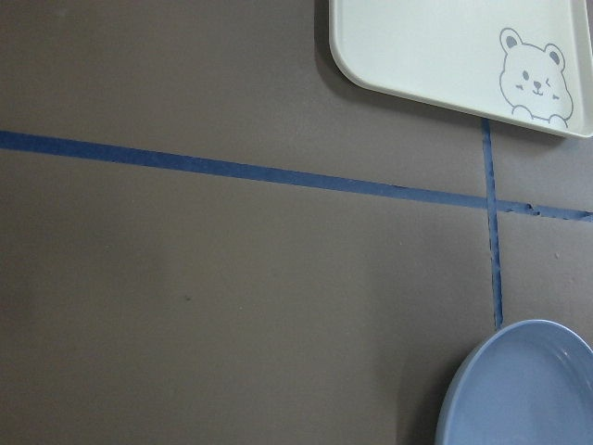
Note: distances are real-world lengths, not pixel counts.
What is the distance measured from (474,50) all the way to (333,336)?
284 millimetres

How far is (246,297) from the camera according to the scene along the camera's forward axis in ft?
0.89

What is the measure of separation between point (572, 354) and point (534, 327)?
60 mm

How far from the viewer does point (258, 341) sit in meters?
0.27

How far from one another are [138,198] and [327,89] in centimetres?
15.7

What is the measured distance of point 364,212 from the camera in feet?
1.04

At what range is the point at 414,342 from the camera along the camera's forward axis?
0.32m

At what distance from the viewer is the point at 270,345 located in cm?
27.3

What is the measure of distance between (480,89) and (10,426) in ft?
1.35

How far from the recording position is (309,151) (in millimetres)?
305

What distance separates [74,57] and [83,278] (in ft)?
0.42

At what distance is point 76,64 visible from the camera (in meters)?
0.25

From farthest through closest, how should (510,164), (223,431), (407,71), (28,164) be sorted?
(510,164) → (407,71) → (223,431) → (28,164)

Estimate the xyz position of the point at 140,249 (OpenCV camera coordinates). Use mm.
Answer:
(-90, 14, 249)

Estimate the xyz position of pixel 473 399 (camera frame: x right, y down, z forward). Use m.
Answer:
(0.134, 0.132, 0.326)

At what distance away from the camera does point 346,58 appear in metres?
0.33

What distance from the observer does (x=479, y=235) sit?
36.1 centimetres

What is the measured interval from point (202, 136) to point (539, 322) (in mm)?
291

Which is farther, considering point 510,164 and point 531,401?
point 510,164

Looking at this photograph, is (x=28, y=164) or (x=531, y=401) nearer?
(x=28, y=164)

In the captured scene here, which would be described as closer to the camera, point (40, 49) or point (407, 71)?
point (40, 49)

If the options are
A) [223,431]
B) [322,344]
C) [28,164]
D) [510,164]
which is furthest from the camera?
[510,164]

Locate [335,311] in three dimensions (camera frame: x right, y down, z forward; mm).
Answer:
(27, 59, 296)
